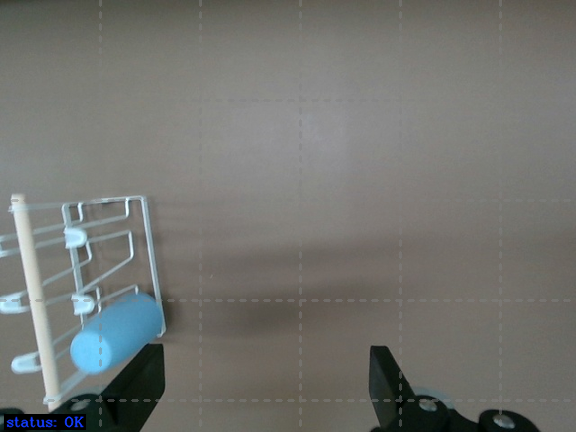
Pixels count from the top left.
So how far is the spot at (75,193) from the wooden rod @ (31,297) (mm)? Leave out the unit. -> 211
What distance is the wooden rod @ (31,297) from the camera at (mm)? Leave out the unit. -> 392
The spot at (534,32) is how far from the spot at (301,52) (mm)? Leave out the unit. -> 337
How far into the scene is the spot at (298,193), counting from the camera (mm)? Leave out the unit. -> 539
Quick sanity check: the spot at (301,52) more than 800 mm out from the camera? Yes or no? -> No
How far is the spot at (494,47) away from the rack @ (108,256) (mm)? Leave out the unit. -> 673
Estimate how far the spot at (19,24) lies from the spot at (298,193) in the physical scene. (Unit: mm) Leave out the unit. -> 495
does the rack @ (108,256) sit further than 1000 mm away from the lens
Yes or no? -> No
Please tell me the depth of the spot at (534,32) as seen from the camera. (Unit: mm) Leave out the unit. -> 501
